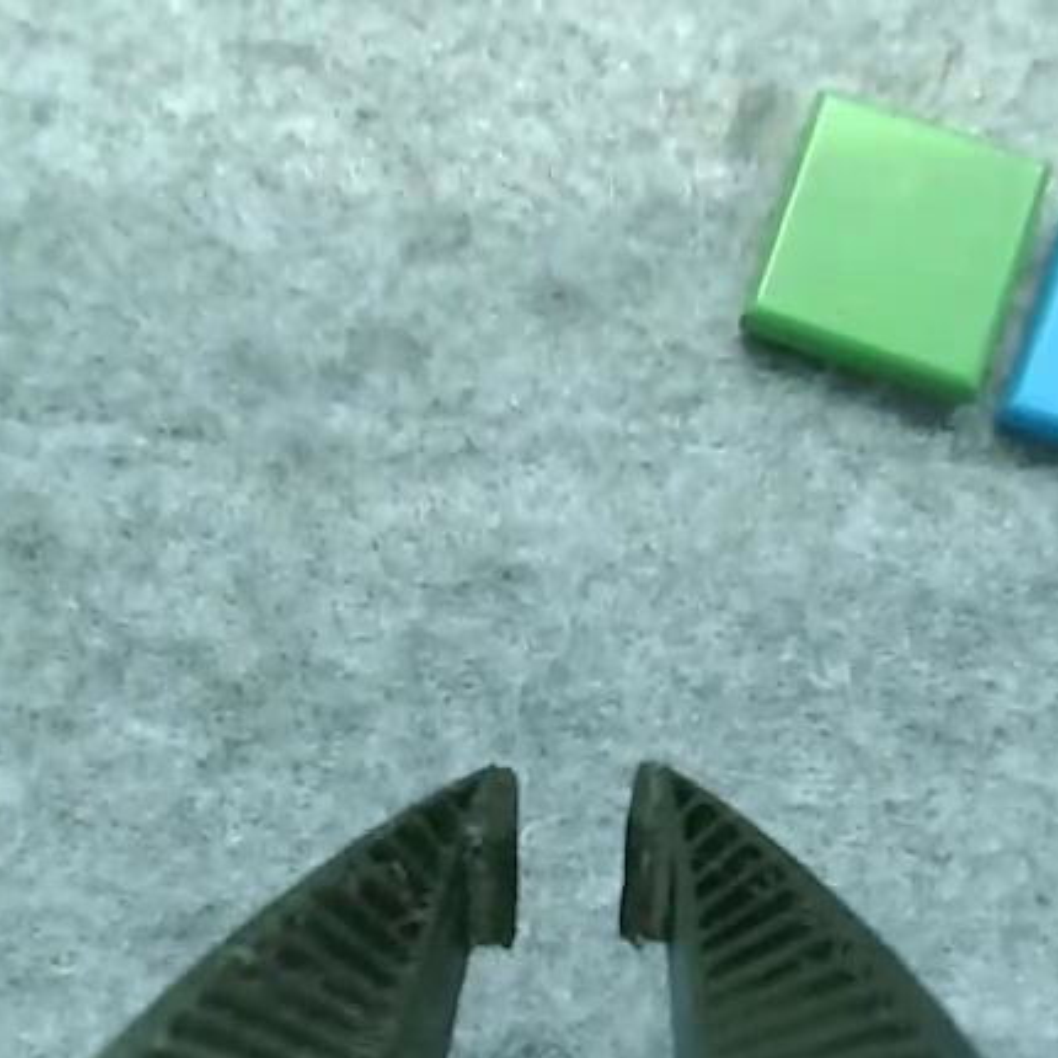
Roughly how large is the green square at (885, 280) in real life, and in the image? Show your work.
Real size ≈ 3.7 cm
Edges: (856, 367), (937, 130)
Size in pixels = sqrt((937 - 856)^2 + (367 - 130)^2) = 250 px
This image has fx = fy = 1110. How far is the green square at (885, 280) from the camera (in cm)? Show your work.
Distance = focal length * real size / size in pixels = 1110 * 3.7 / 250 = 16.4 cm
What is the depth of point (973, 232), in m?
0.160
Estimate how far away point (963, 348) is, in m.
0.158
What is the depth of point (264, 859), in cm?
16.1
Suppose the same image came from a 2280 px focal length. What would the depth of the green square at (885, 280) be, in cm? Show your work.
Distance = focal length * real size / size in pixels = 2280 * 3.7 / 250 = 33.7 cm
